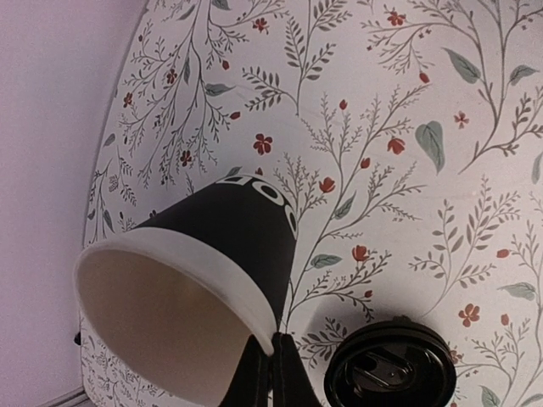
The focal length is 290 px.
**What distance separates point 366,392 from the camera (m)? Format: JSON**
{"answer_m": 0.176}

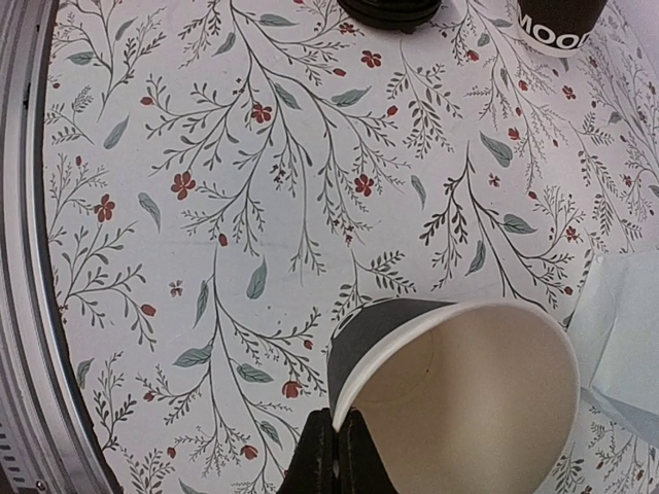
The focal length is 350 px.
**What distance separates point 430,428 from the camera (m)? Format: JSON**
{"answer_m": 0.149}

